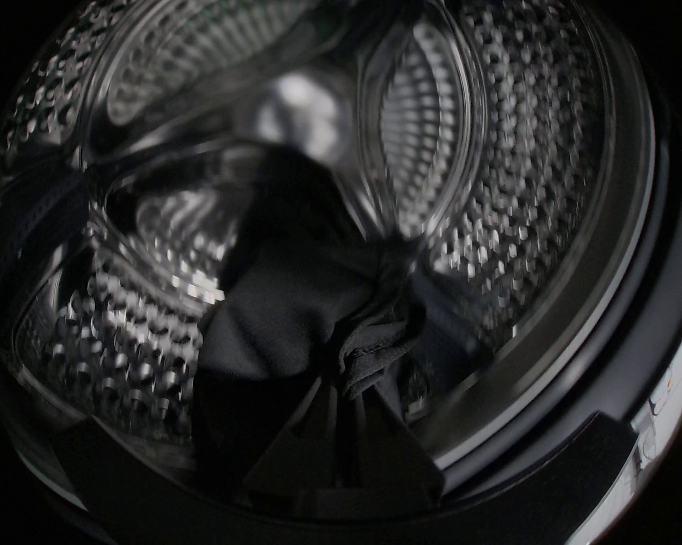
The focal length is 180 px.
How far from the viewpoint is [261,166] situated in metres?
0.15

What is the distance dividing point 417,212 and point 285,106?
20.6 centimetres

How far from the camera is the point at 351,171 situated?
17.7 cm

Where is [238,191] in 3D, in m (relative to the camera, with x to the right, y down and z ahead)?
(-0.101, -0.080, 0.162)

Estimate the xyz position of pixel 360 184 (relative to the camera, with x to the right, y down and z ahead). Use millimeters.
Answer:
(22, -95, 188)

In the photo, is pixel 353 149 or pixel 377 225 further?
pixel 377 225

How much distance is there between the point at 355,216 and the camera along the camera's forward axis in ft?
0.69

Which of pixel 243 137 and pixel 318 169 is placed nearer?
pixel 243 137

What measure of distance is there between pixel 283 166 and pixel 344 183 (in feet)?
0.21

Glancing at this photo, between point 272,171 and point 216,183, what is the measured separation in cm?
5.7

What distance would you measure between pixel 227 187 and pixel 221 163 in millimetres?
25

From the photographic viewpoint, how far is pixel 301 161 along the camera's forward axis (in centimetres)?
15.7

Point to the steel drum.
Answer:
(540, 177)

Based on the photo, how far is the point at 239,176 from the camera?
0.15 m

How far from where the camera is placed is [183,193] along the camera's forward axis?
0.14 meters

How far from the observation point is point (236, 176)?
0.493 feet

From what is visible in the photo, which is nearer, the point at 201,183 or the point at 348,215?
the point at 201,183

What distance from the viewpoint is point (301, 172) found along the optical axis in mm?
166
